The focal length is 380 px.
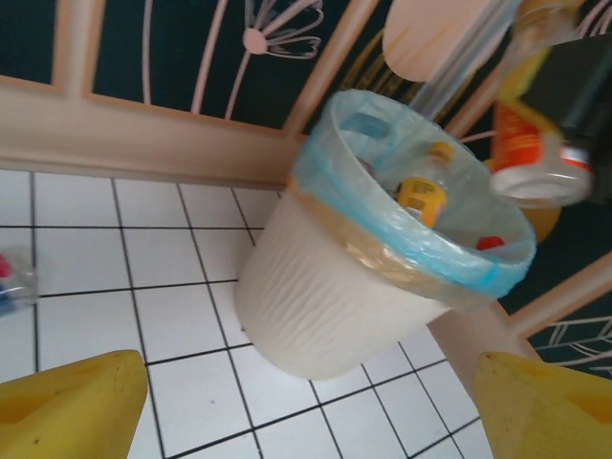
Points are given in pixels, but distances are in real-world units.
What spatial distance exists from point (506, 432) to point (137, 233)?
52.7 centimetres

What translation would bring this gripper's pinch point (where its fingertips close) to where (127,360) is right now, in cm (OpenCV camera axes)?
(-4.1, -0.5, -0.9)

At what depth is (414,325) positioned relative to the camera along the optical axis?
40.2 cm

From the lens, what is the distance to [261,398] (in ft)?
1.503

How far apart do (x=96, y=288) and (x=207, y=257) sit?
15.7 centimetres

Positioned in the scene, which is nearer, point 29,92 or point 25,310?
point 25,310

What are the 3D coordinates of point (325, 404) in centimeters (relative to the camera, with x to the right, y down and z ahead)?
(2.8, 22.7, 49.4)

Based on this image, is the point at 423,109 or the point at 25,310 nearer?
the point at 25,310

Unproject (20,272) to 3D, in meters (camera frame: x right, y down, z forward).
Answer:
(-0.316, 0.045, 0.417)

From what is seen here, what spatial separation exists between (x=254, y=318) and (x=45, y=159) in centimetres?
38.0

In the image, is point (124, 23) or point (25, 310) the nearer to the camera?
point (25, 310)

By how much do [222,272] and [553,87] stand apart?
0.454 metres

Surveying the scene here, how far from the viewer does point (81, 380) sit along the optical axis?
0.074 m

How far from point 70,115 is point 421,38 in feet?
1.862

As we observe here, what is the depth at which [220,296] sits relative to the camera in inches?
20.69

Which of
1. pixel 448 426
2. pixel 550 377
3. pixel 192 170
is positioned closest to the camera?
pixel 550 377

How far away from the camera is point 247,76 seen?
57.5 cm

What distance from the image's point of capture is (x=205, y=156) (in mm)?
662

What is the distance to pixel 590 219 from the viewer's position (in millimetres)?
563

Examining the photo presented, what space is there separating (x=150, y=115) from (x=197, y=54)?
0.379ft

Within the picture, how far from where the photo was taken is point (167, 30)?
1.570 feet

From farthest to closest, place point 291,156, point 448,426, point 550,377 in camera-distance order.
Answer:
point 291,156 → point 448,426 → point 550,377

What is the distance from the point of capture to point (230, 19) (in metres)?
0.500

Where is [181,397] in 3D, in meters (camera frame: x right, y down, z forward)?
(-0.135, 0.182, 0.414)

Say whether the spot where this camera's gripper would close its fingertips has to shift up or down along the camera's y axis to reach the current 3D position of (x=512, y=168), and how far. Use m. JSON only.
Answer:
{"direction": "up", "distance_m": 0.075}

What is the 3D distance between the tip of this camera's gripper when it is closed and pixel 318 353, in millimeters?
369

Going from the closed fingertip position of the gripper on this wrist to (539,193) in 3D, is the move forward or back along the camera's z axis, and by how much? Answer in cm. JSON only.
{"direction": "forward", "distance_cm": 15.4}
